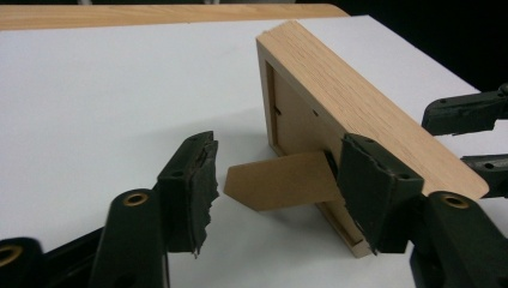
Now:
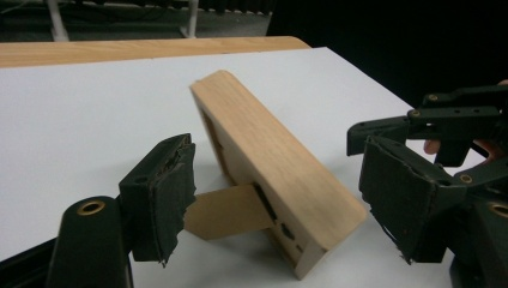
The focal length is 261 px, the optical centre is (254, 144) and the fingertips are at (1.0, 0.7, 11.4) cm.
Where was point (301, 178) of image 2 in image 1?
[401, 140]
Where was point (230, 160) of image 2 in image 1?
[287, 126]
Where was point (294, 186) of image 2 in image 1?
[394, 149]
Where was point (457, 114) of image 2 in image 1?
out of view
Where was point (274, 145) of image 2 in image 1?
[365, 103]
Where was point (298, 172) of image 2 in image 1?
[397, 134]
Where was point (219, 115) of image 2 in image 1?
[294, 69]
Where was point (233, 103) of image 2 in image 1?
[309, 56]
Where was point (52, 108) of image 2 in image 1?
[93, 71]
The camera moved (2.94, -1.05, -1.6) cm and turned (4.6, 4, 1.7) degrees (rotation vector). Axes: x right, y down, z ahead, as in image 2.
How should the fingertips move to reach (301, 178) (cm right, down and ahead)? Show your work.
Same point in image 1: (401, 140)
Lens distortion: small
Without the rotation = (401, 140) rotated by (-4.6, -4, -1.7) degrees = (378, 157)
Disparity in x = 378 − 301 = 77 px
Pixels from centre = 378 − 254 = 124 px
Depth = (focal length × move right − pixels from centre × move ahead) ÷ disparity = (261 × 2.94 − 124 × (-1.6)) ÷ 77 = (767.34 − (-198.4)) ÷ 77 = 965.74 ÷ 77 = 12.5 cm
Right of the camera = (x − centre x) × depth ÷ focal length = (301 − 254) × 12.5 ÷ 261 = 2.3 cm
Down from the camera = (y − centre y) × depth ÷ focal length = (178 − 144) × 12.5 ÷ 261 = 1.6 cm
Offset = (right, down, depth) − fingertips = (2.3, 1.6, 12.5) − (1.0, 0.7, 11.4) = (1.3, 0.9, 1.1) cm
If I closed now, would that point be between the fingertips? maybe
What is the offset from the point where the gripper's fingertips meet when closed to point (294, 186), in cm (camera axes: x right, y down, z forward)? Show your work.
Same point in image 1: (394, 149)
Lens distortion: small
Without the rotation = (394, 149) rotated by (-4.6, -4, -1.7) degrees = (372, 166)
Disparity in x = 372 − 294 = 78 px
Pixels from centre = 372 − 254 = 118 px
Depth = (focal length × move right − pixels from centre × move ahead) ÷ disparity = (261 × 2.94 − 118 × (-1.6)) ÷ 78 = (767.34 − (-188.8)) ÷ 78 = 956.14 ÷ 78 = 12.3 cm
Right of the camera = (x − centre x) × depth ÷ focal length = (294 − 254) × 12.3 ÷ 261 = 1.9 cm
Down from the camera = (y − centre y) × depth ÷ focal length = (186 − 144) × 12.3 ÷ 261 = 2.0 cm
Offset = (right, down, depth) − fingertips = (1.9, 2.0, 12.3) − (1.0, 0.7, 11.4) = (0.9, 1.3, 0.9) cm
If I closed now, would that point be between the fingertips? maybe
